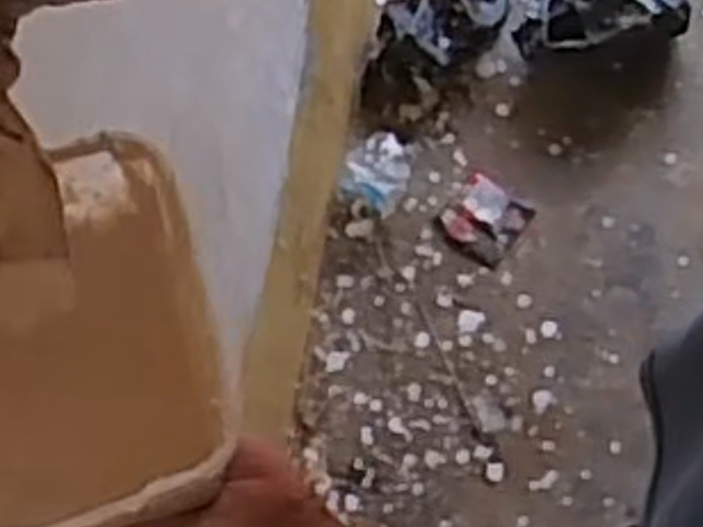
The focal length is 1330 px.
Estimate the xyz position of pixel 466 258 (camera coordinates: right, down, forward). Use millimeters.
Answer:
(133, -5, 1536)

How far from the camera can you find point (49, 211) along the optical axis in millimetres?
375

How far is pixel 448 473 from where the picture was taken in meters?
1.46

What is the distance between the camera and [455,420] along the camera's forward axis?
1482 mm

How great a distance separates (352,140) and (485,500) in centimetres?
44.2

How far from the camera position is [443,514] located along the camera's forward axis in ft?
4.74

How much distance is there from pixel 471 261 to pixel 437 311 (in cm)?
7.1

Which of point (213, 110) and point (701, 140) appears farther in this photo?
point (701, 140)

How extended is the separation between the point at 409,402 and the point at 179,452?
1.07m

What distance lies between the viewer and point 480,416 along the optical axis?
4.859ft

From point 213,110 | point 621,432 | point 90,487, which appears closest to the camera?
point 90,487

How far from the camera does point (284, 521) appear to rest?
40.8 cm

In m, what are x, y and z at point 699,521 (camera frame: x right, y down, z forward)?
(0.136, 0.101, 0.517)

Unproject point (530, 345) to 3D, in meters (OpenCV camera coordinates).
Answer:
(0.202, 0.093, 1.494)

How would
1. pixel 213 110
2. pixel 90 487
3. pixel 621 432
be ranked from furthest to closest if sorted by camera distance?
pixel 621 432 > pixel 213 110 > pixel 90 487

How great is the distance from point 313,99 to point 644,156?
1.314ft

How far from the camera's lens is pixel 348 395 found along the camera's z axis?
1.50 m

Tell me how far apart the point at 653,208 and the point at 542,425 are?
28.8 cm

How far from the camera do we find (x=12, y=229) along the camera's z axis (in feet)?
1.22

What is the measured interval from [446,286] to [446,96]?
231mm

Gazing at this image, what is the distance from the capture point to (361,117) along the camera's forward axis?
62.25 inches

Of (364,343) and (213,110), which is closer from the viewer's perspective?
(213,110)

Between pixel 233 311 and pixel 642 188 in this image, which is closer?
pixel 233 311
